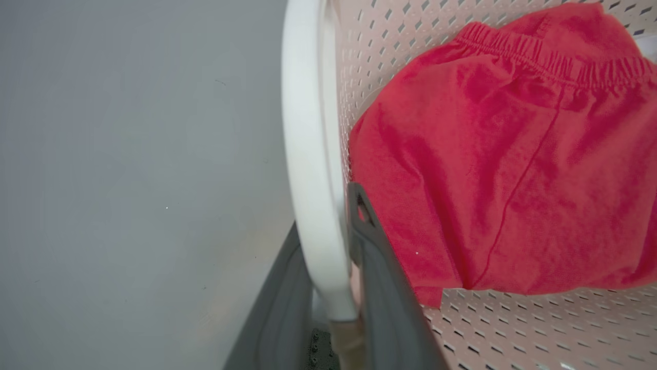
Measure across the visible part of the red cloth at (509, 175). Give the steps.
True span ~ 17.1 cm
Edges: (495, 29), (521, 292)
Apparent span = sqrt((521 - 495)**2 + (292 - 29)**2) = 264 px
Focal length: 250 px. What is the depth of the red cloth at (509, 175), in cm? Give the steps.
Distance from the camera = focal length * true span / apparent span = 250 * 17.1 / 264 = 16.2 cm
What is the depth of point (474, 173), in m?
0.157
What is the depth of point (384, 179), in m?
0.159
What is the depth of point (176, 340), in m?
0.294
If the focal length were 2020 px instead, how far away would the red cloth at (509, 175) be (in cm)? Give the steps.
Distance from the camera = focal length * true span / apparent span = 2020 * 17.1 / 264 = 130.8 cm
